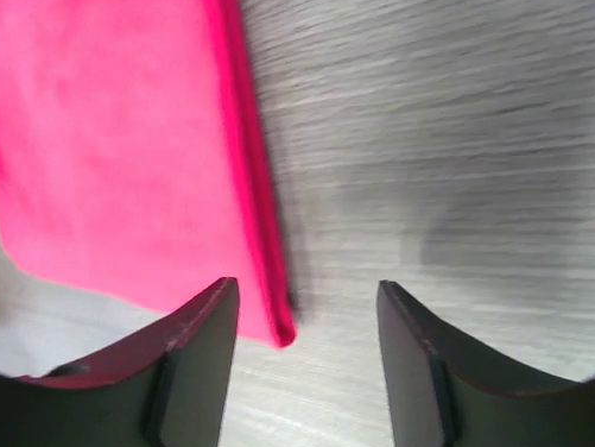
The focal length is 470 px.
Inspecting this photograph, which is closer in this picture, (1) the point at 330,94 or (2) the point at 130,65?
(1) the point at 330,94

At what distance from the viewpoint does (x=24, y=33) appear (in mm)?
214

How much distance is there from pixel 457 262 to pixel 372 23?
7.7 centimetres

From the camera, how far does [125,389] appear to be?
0.199ft

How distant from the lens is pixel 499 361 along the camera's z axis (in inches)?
3.10

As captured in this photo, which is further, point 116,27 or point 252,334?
point 252,334

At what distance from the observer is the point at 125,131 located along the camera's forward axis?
19.6 cm

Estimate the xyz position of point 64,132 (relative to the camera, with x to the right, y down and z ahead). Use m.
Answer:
(-0.110, -0.043, 0.222)

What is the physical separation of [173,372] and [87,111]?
0.534 feet

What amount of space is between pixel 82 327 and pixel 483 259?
0.319m

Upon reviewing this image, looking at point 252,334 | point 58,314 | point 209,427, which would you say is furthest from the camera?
point 58,314

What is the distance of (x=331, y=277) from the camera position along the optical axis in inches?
7.17

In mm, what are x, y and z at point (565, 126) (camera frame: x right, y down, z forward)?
(67, -24, 113)

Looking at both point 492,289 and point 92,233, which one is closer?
point 492,289

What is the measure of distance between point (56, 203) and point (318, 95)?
0.170 metres

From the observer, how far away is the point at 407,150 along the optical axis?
141mm

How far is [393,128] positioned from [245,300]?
0.309 feet

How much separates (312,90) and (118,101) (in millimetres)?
88

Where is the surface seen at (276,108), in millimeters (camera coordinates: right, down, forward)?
(-7, -40, 164)

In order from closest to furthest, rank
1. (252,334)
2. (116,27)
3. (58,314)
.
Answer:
(116,27)
(252,334)
(58,314)

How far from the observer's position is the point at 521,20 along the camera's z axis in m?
0.109

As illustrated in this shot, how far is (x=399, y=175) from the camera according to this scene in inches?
5.75

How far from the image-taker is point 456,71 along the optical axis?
0.123 meters
